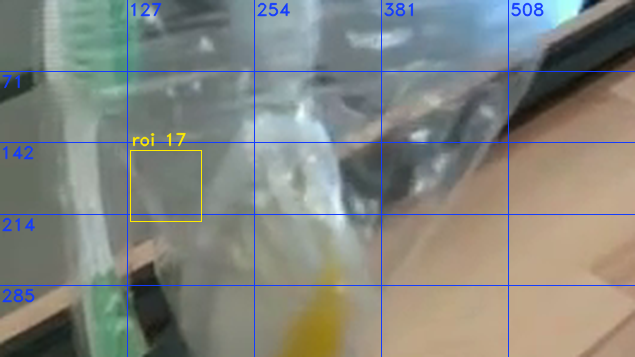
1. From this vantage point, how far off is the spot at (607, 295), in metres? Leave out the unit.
0.317
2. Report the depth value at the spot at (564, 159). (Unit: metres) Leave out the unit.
0.381
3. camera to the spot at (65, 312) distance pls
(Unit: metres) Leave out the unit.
0.259
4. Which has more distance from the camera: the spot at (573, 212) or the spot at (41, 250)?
spot at (41, 250)
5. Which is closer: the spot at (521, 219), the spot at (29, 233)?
spot at (521, 219)
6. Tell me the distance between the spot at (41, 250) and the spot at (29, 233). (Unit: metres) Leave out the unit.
0.060
